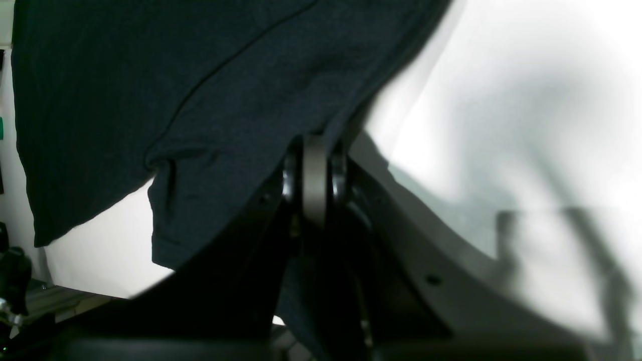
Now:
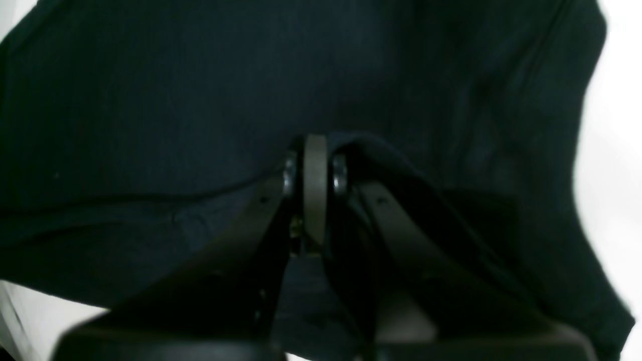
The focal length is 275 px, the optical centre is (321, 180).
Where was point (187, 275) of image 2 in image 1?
on the gripper
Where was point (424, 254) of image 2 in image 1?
on the gripper
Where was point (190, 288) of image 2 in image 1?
on the gripper
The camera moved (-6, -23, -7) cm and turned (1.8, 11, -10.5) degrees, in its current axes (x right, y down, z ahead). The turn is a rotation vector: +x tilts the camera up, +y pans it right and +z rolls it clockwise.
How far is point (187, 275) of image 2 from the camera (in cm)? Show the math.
Same point in image 1: it moves with the camera, so can't triangulate
Estimated depth ~ 5.8 cm
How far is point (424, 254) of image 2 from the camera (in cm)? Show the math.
Same point in image 1: it moves with the camera, so can't triangulate
Estimated depth ~ 6.4 cm
